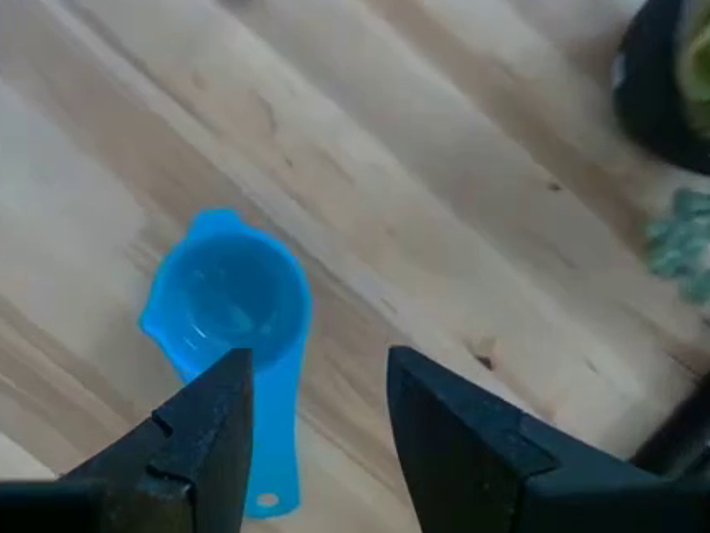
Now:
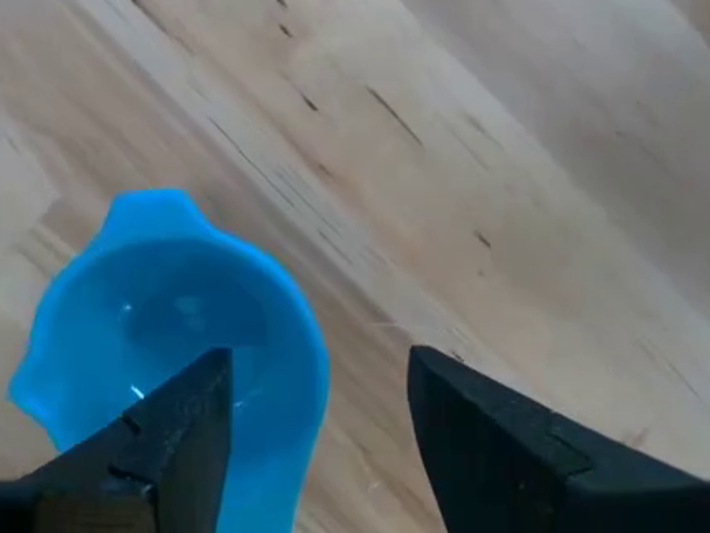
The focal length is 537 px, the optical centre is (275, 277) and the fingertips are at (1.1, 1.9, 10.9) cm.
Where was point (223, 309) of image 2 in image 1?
[252, 277]
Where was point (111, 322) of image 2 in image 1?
[193, 285]
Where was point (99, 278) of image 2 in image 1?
[187, 258]
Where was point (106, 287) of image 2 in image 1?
[192, 264]
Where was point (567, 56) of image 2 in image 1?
[423, 130]
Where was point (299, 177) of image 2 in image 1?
[284, 203]
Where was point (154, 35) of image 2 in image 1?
[200, 129]
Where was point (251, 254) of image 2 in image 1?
[268, 239]
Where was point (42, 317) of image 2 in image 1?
[158, 283]
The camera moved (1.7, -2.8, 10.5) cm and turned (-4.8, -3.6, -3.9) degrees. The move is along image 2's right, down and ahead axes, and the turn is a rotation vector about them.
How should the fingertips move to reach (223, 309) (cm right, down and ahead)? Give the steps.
Same point in image 1: (252, 277)
Lens distortion: small
Without the rotation = (252, 277) rotated by (4.8, 3.6, 3.9) degrees = (287, 232)
Shift in y = 232 − 309 = -77 px
Pixels from centre = 232 − 277 = -45 px
Depth = (focal length × move down − pixels from centre × move ahead) ÷ shift = (537 × (-2.8) − (-45) × 10.5) ÷ (-77) = (-1503.6 − (-472.5)) ÷ (-77) = -1031.1 ÷ (-77) = 13.4 cm
Right of the camera = (x − centre x) × depth ÷ focal length = (223 − 275) × 13.4 ÷ 537 = -1.3 cm
Down from the camera = (y − centre y) × depth ÷ focal length = (309 − 277) × 13.4 ÷ 537 = 0.8 cm
Offset = (right, down, depth) − fingertips = (-1.3, 0.8, 13.4) − (1.1, 1.9, 10.9) = (-2.4, -1.1, 2.5) cm
Is that point where the fingertips would close? no
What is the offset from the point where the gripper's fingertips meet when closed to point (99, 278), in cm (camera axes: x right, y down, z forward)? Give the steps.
Same point in image 1: (187, 258)
Lens distortion: small
Without the rotation = (187, 258) rotated by (4.8, 3.6, 3.9) degrees = (224, 208)
Shift in x = 224 − 99 = 125 px
Pixels from centre = 224 − 275 = -51 px
Depth = (focal length × move right − pixels from centre × move ahead) ÷ shift = (537 × 1.7 − (-51) × 10.5) ÷ 125 = (912.9 − (-535.5)) ÷ 125 = 1448.4 ÷ 125 = 11.6 cm
Right of the camera = (x − centre x) × depth ÷ focal length = (99 − 275) × 11.6 ÷ 537 = -3.8 cm
Down from the camera = (y − centre y) × depth ÷ focal length = (278 − 277) × 11.6 ÷ 537 = 0.0 cm
Offset = (right, down, depth) − fingertips = (-3.8, 0.0, 11.6) − (1.1, 1.9, 10.9) = (-4.9, -1.9, 0.7) cm
Is that point where the fingertips would close? maybe
